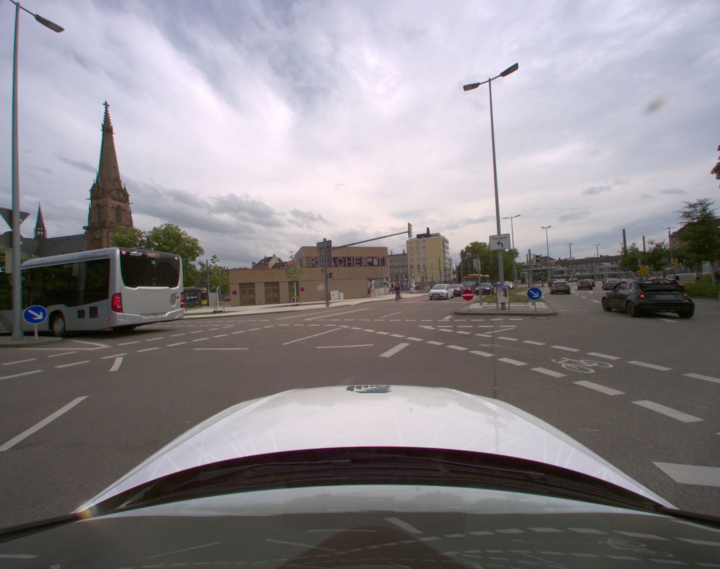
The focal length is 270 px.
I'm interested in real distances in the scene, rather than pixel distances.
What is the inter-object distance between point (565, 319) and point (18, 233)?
20270mm

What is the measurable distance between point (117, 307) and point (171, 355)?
469 cm

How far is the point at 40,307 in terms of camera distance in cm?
910

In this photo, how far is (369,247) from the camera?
132 feet

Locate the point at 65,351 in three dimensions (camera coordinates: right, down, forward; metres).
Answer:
(-8.28, 1.87, 7.45)

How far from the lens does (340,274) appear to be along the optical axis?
38.5 meters

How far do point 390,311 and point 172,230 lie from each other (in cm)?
7339

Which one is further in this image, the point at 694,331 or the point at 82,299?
the point at 82,299

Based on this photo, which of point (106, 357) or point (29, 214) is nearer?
point (106, 357)

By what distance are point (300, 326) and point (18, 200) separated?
10820 mm

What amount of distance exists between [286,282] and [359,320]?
25756mm

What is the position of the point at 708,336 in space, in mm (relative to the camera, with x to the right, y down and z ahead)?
(8638, 1317, 6780)

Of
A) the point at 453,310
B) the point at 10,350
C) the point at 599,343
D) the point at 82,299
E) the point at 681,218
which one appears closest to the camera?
the point at 599,343

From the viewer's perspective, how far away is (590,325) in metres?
8.79

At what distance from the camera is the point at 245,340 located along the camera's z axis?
8.05 m

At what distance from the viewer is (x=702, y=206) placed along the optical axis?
19123 mm

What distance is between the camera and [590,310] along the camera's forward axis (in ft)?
43.6

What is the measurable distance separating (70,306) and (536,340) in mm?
15664

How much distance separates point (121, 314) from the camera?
916cm

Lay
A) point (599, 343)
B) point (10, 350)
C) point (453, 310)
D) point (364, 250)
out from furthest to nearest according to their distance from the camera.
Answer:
point (364, 250) → point (453, 310) → point (10, 350) → point (599, 343)

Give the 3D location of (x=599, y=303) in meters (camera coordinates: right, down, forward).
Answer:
(14.78, 1.27, 17.00)

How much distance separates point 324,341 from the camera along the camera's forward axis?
299 inches

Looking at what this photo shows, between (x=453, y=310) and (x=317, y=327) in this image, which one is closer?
(x=317, y=327)
